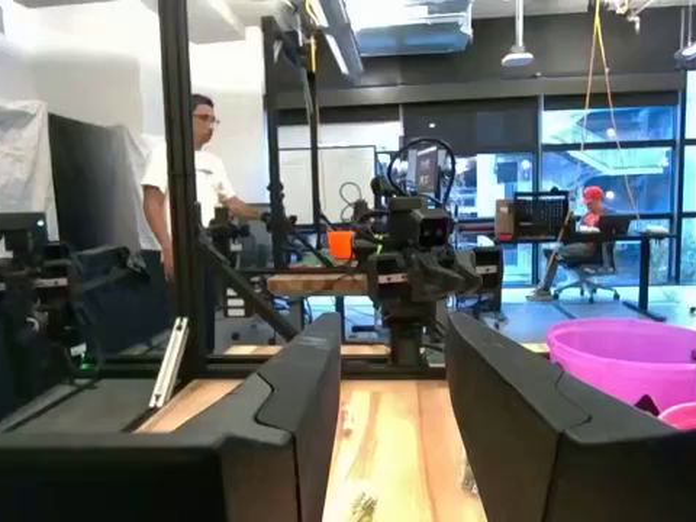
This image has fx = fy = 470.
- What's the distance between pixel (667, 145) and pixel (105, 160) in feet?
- About 15.6 ft
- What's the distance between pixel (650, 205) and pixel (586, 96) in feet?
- About 3.9 ft
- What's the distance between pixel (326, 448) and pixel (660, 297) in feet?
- About 17.6 ft
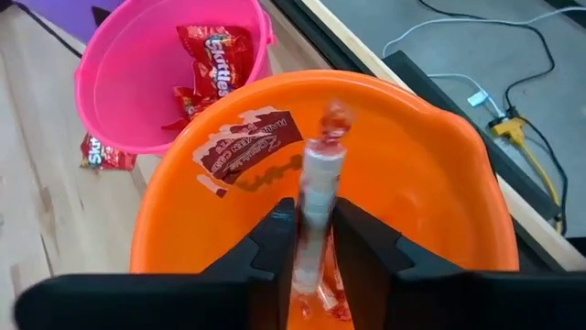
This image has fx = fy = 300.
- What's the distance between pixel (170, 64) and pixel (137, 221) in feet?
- About 0.6 ft
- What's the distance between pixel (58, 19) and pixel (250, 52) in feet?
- About 0.6 ft
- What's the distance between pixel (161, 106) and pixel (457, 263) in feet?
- About 0.9 ft
